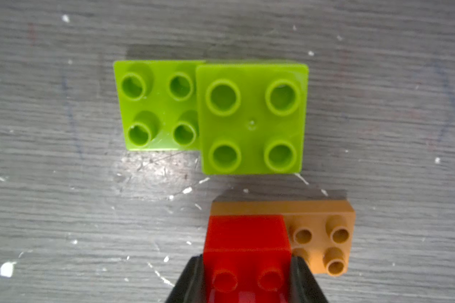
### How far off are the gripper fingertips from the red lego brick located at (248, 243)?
1.7 centimeters

